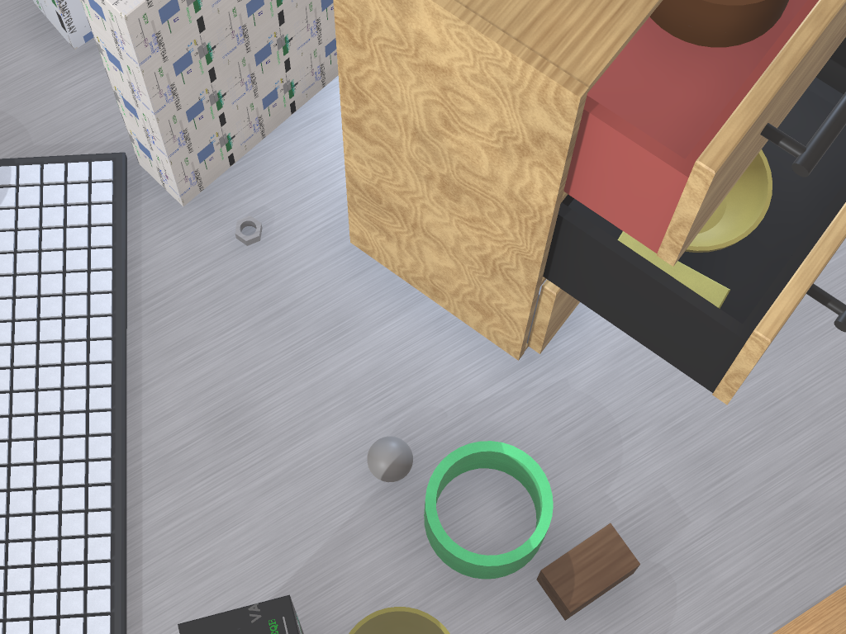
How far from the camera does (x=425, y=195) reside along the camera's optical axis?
1.012 meters

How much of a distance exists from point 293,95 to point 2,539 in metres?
0.412

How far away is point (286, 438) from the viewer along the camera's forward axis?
113.5cm

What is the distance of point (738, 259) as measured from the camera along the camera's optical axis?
1.035 metres

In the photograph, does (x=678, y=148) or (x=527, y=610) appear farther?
(x=527, y=610)

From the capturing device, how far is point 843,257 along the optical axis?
1.196 metres

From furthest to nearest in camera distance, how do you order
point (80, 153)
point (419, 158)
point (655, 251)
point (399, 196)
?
point (80, 153) → point (399, 196) → point (419, 158) → point (655, 251)

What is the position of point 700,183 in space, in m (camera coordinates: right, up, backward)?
(0.145, 0.070, -0.788)

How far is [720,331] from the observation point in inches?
36.22

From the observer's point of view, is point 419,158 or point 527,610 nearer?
point 419,158

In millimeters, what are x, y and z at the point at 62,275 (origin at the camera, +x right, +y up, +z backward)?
(-279, 32, -1162)

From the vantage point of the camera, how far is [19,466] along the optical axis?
1.107 metres

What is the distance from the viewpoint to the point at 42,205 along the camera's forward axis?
3.887 ft

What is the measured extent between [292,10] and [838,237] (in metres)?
0.435

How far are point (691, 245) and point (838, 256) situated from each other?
0.228 meters

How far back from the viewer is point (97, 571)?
3.544ft

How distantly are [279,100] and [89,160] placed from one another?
0.523 ft
